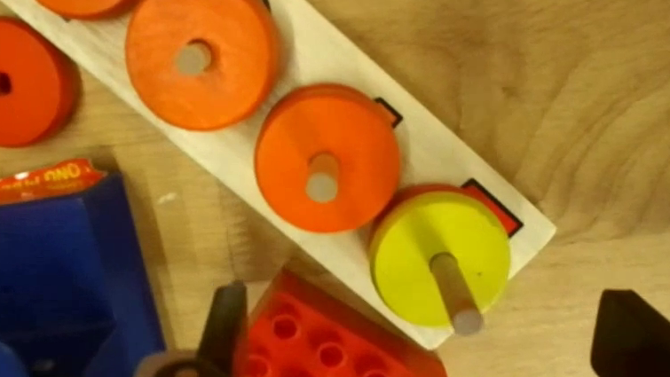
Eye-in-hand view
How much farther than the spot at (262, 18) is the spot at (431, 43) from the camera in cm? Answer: 3.3 centimeters
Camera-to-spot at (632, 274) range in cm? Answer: 20.7 centimeters
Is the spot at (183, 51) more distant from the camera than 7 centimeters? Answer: yes
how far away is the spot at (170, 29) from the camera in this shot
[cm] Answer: 15.7 centimeters
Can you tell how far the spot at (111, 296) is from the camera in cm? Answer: 17.7 centimeters
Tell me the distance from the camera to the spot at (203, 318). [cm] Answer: 21.3 centimeters
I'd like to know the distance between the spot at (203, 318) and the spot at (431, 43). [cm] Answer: 11.3 centimeters
